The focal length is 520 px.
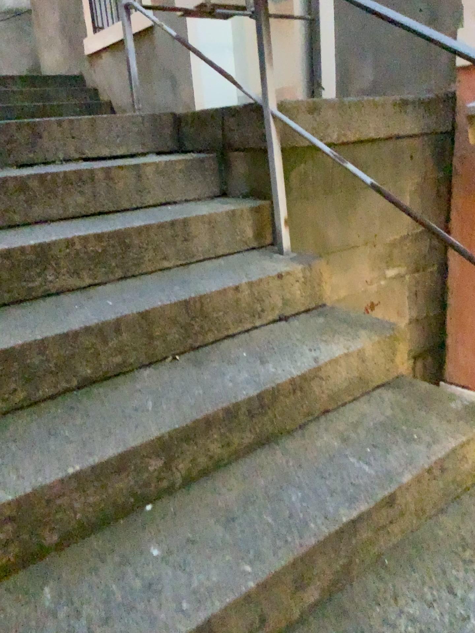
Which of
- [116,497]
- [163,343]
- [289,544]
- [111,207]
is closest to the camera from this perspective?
[289,544]

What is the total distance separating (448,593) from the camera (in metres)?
1.10

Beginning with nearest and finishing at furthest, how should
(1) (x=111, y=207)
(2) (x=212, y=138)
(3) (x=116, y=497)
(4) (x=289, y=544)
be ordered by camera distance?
(4) (x=289, y=544)
(3) (x=116, y=497)
(1) (x=111, y=207)
(2) (x=212, y=138)

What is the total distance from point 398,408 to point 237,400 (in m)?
0.51

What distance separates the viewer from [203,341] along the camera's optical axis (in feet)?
5.05

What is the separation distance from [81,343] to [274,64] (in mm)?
2918

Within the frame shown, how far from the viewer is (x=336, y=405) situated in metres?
1.48

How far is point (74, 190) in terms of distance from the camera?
184 cm

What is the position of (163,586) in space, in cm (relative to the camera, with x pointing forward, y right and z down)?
(94, -13, 50)

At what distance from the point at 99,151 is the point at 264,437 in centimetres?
145

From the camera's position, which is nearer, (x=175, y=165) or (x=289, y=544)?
(x=289, y=544)

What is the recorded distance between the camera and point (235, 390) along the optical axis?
1.29 metres

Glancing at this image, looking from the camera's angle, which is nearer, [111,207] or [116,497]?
[116,497]

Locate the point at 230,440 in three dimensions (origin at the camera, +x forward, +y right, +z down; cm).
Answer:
(125, -2, 31)

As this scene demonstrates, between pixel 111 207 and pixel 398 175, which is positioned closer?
pixel 111 207

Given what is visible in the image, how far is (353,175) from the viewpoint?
180 cm

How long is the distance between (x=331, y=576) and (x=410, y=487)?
0.90ft

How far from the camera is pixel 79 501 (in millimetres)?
1046

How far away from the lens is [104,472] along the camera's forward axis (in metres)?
1.07

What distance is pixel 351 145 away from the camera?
7.07 feet

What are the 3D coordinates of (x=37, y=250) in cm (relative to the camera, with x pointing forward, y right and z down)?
(150, -57, -17)

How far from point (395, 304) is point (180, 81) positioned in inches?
109

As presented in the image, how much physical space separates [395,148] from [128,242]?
1.31 meters
